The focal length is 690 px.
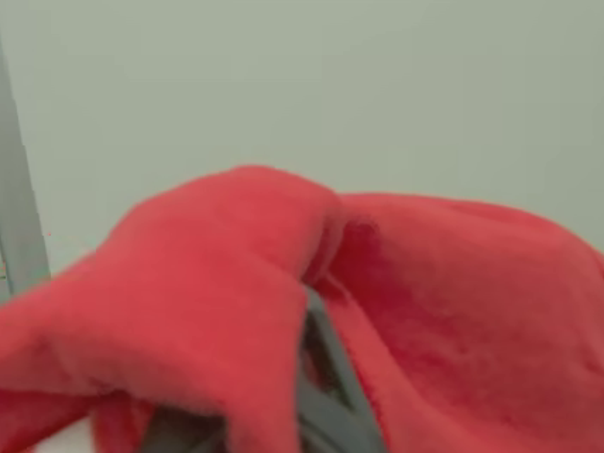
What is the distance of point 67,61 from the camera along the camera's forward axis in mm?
443

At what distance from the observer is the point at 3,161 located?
1.421 feet

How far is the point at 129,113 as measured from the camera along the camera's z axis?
1.555 feet

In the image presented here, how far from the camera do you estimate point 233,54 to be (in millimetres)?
512
